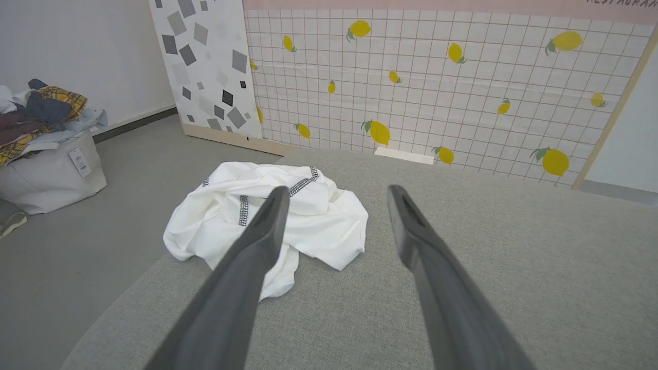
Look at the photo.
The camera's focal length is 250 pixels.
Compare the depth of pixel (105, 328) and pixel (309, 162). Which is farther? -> pixel (309, 162)
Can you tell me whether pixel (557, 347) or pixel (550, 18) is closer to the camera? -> pixel (557, 347)
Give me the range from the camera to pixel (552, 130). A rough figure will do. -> roughly 30 inches
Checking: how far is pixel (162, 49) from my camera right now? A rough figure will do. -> roughly 48 inches
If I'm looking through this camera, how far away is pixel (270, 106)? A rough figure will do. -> roughly 46 inches
